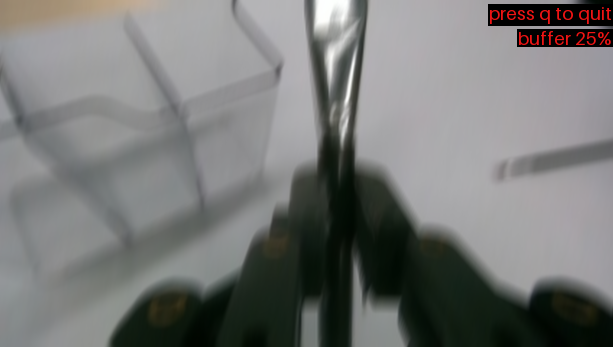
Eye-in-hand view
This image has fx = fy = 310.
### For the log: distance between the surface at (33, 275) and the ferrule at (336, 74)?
Somewhere around 163 mm.

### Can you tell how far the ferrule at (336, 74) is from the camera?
It's 85 mm away.

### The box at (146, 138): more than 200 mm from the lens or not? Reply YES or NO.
NO.

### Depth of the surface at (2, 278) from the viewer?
Roughly 145 mm.

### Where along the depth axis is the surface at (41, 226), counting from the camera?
Looks like 115 mm.

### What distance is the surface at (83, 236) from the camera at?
The depth is 136 mm.

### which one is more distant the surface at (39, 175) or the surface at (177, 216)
It's the surface at (177, 216).

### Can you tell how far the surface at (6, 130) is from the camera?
The camera is 78 mm from the surface at (6, 130).

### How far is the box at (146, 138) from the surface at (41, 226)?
Around 54 mm.

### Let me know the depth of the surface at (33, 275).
I'd say 143 mm.

